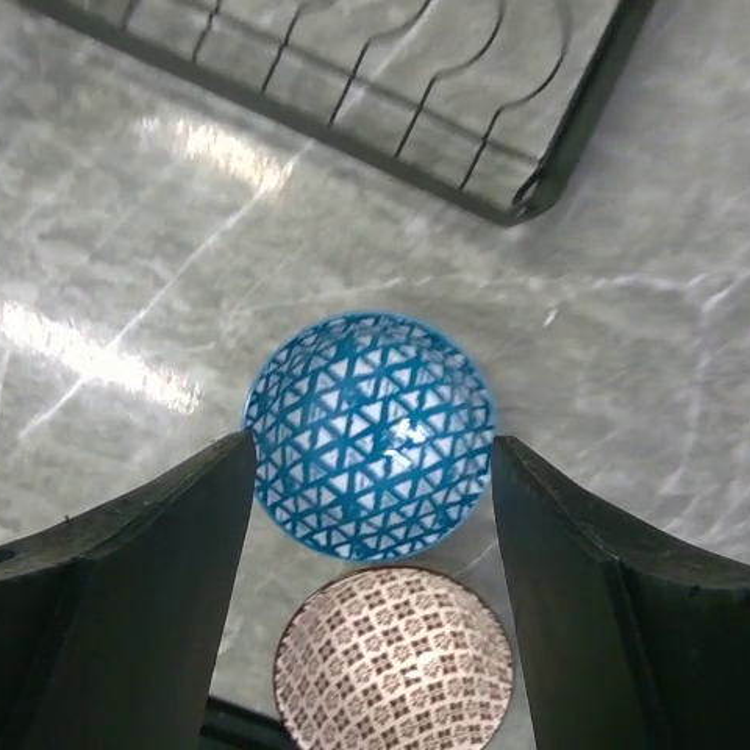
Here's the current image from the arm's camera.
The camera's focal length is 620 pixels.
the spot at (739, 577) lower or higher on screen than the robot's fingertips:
lower
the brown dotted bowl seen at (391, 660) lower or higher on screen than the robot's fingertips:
lower
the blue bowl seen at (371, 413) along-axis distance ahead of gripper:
9.4 centimetres
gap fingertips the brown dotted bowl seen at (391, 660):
19.8 centimetres
